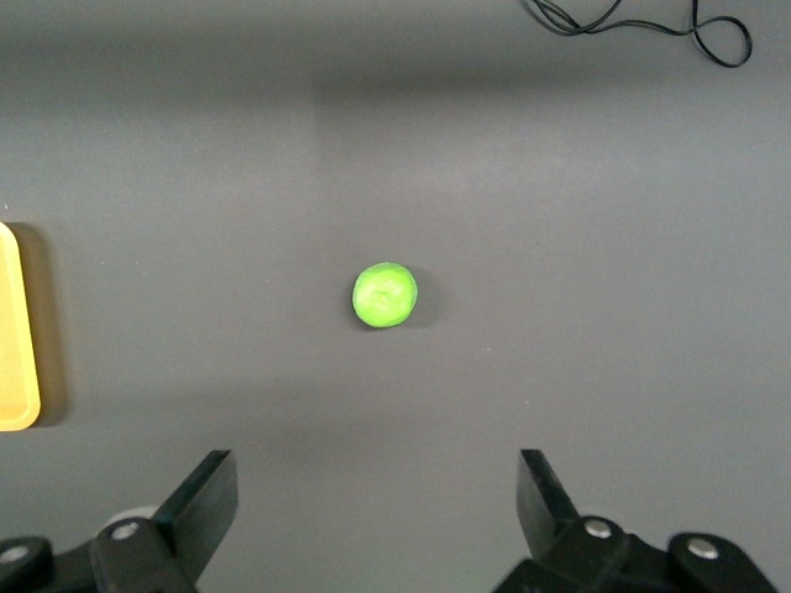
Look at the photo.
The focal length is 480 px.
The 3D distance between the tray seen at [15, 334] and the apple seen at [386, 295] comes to 19.0 inches.
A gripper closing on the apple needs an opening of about 2.9 inches.
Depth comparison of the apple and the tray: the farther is the tray.
